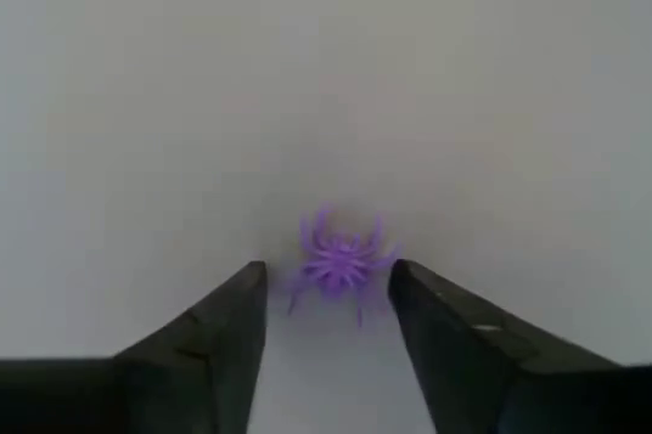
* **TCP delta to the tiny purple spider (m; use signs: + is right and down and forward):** +0.002, -0.007, -0.002
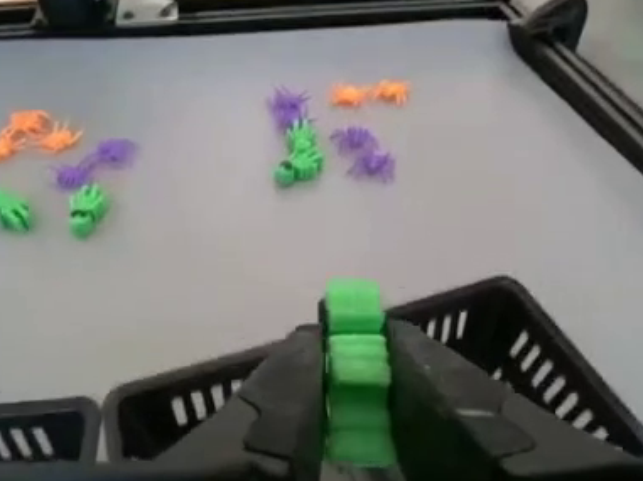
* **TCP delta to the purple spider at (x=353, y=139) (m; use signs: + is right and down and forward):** +0.025, -0.006, +0.271
